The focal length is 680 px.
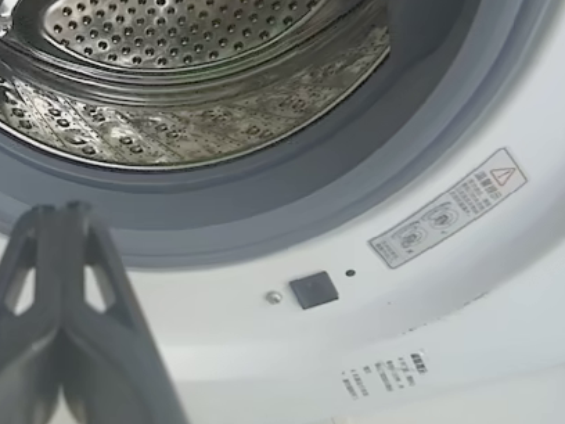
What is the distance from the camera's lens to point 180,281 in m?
0.408

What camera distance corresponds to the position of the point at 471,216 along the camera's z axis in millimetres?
397

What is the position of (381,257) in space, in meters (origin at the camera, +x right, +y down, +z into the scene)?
(0.051, 0.025, 0.410)

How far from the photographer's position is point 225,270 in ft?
1.335

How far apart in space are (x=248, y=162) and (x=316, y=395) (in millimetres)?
150

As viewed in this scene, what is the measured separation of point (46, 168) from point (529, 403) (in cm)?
181.7

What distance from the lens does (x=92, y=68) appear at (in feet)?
2.386

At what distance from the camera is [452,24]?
345 millimetres

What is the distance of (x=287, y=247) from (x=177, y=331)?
8.9cm

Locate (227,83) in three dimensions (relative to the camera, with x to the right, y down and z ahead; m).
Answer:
(-0.059, -0.139, 0.754)

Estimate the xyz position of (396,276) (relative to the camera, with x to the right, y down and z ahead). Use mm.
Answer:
(60, 36, 420)

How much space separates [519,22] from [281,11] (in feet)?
1.410

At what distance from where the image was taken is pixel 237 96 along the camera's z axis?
0.739 meters

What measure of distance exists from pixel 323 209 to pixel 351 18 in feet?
1.355

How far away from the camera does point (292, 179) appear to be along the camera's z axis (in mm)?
392

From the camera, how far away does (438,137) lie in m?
0.366

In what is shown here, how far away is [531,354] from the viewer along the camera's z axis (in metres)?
0.441

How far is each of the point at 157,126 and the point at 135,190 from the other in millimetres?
306
